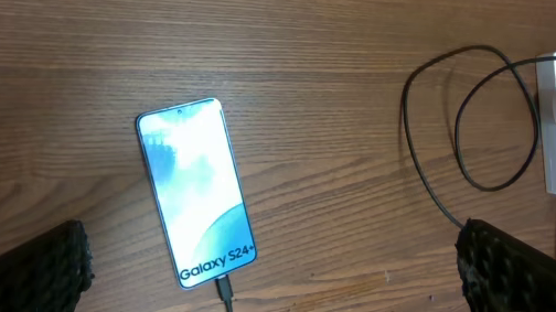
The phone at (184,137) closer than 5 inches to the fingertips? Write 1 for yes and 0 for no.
0
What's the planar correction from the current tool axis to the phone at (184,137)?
left by 2.7 inches / down by 3.3 inches
